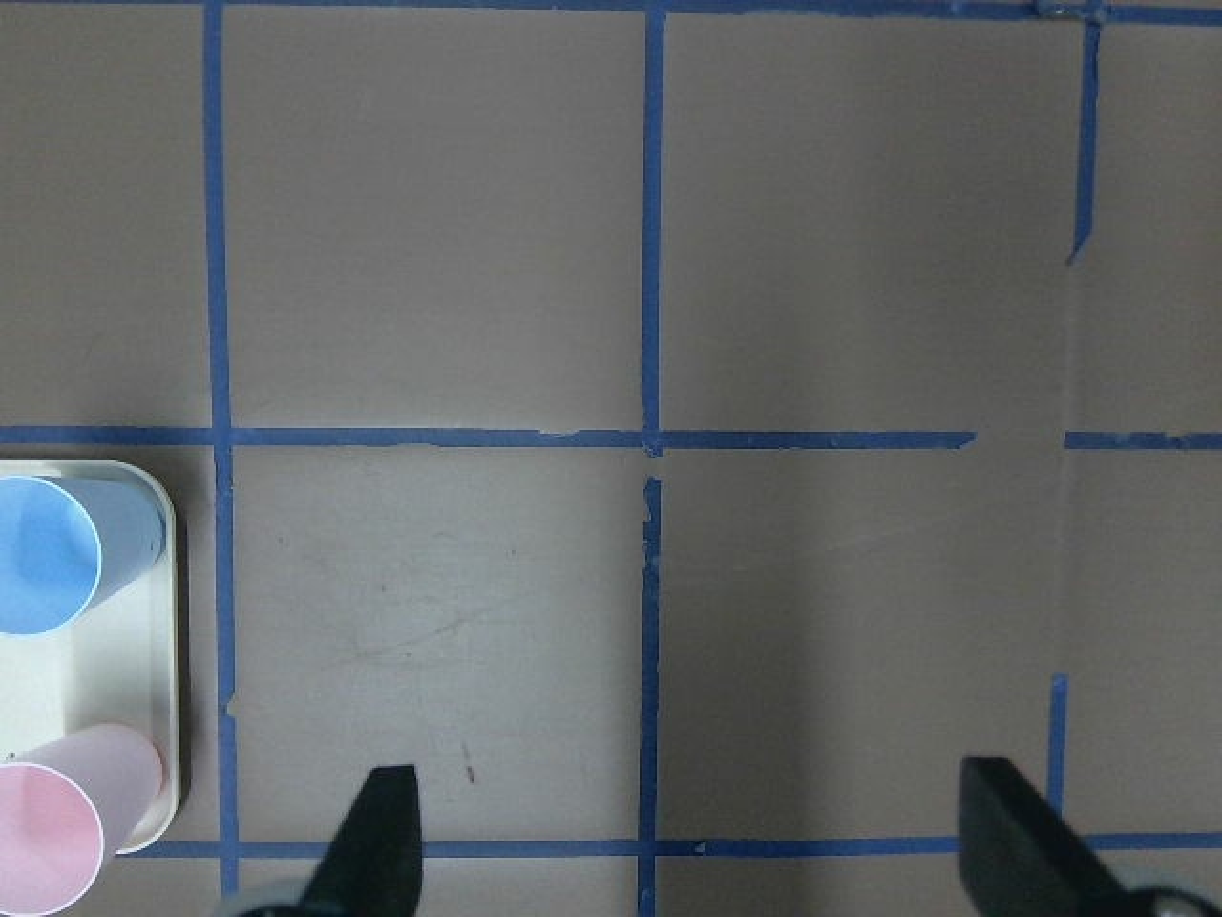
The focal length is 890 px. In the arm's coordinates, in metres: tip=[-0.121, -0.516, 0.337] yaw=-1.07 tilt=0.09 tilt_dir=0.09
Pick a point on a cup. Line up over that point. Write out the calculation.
Cup: at (96, 791)
Where the gripper would land: (621, 546)
Error right in the image ~ -0.262 m
Error up in the image ~ -0.105 m
Image right, in the arm's axes = (cos(yaw), sin(yaw)) = (cos(-1.07), sin(-1.07)) = (0.480, -0.877)
Image up, in the arm's axes = (-sin(yaw), cos(yaw)) = (0.877, 0.480)
Move = error right * image right + error up * image up = -0.262 * (0.480, -0.877) + (-0.105) * (0.877, 0.480) = (-0.218, 0.179) m
Goal = tip + move = (-0.121, -0.516) + (-0.218, 0.179) = (-0.339, -0.337) m
Length of the move = sqrt((-0.218)**2 + 0.179**2) = 0.282 m
Lined up already (within 0.02 m)? 0.282 >= 0.02, so no
